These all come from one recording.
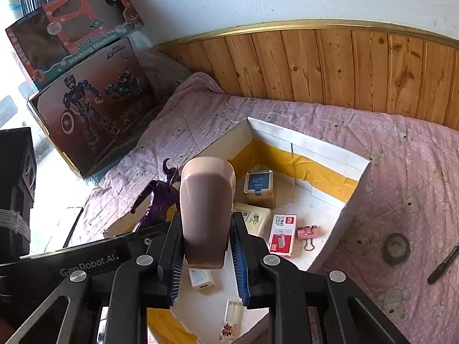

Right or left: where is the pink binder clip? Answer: right
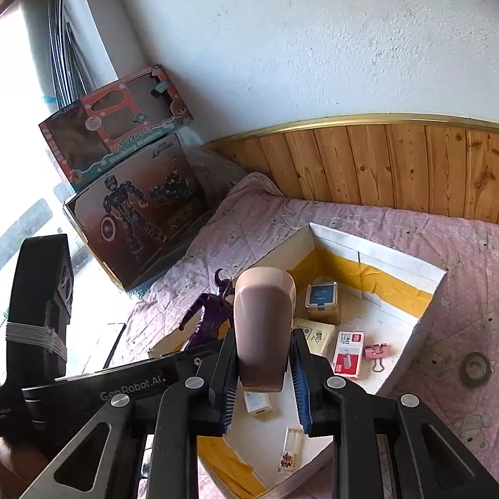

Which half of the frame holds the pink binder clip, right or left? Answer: right
